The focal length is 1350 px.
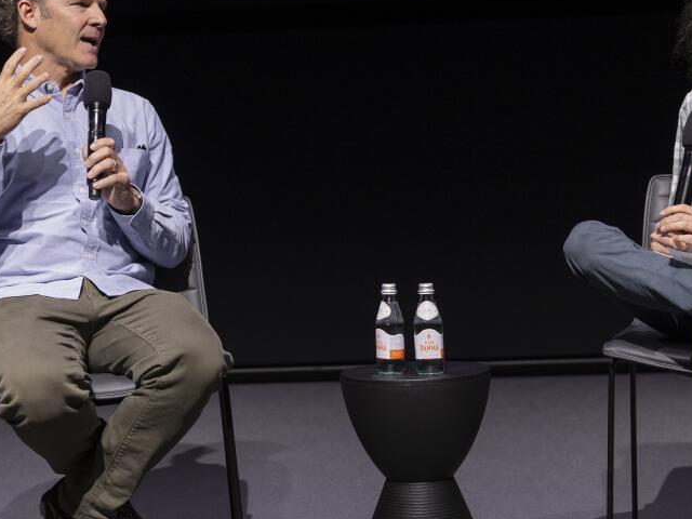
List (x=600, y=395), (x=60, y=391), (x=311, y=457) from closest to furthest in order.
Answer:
(x=60, y=391) < (x=311, y=457) < (x=600, y=395)

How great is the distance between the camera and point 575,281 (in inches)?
197

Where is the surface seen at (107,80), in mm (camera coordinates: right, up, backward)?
(-465, 349, -2639)

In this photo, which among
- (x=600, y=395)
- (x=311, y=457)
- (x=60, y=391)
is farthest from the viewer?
(x=600, y=395)

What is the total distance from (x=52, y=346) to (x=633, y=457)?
3.95 feet

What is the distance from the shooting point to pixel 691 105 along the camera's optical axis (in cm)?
276

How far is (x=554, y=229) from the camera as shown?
4976 mm

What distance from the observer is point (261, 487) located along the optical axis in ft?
11.4

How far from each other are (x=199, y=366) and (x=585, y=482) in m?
1.30

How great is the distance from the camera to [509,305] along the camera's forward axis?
5034 millimetres

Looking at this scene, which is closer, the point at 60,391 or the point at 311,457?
the point at 60,391

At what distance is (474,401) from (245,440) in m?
1.70

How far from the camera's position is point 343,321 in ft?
16.7

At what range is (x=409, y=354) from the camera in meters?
4.57

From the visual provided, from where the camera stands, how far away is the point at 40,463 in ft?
12.6

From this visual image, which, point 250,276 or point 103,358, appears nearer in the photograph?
point 103,358

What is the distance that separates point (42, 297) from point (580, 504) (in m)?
1.36

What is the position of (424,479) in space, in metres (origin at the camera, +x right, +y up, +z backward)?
(0.15, -0.41, -2.51)

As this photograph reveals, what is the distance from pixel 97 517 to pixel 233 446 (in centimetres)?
28

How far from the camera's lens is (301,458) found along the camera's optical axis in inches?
149

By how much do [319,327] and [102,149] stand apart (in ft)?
8.73

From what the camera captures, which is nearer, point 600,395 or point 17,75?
point 17,75

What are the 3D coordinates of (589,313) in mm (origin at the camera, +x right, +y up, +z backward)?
(910, -200, -5007)
